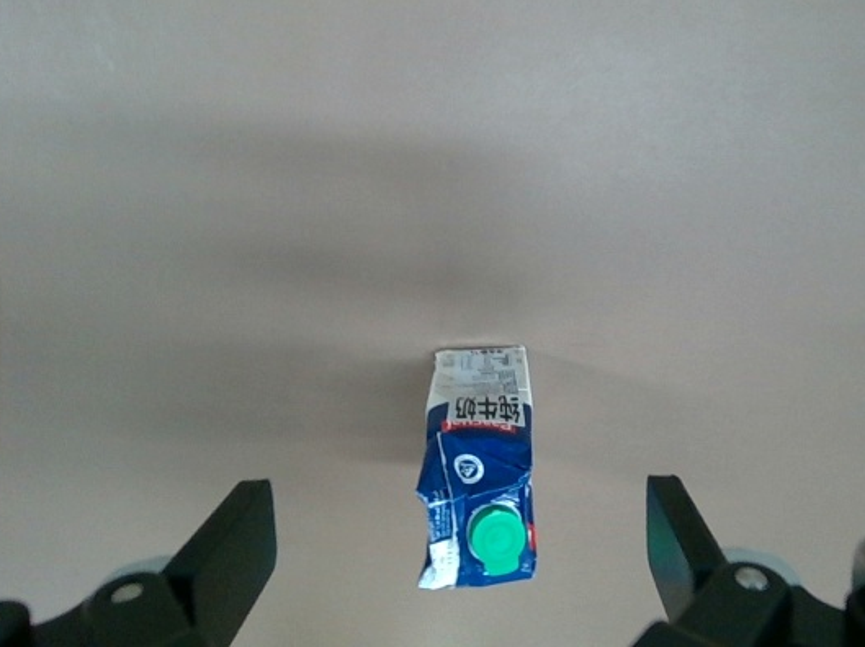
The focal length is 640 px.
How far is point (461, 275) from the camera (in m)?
0.523
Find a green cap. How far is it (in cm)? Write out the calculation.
Location: (496, 525)
Opposite edges: (497, 505), (497, 574)
Apparent size = 574 − 505 = 69 px
True size ≈ 3.8 cm
Distance from the camera = focal length × true size ÷ apparent size = 640 × 3.8 ÷ 69 = 35.2 cm
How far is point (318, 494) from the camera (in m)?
0.560
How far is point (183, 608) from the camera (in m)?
0.110
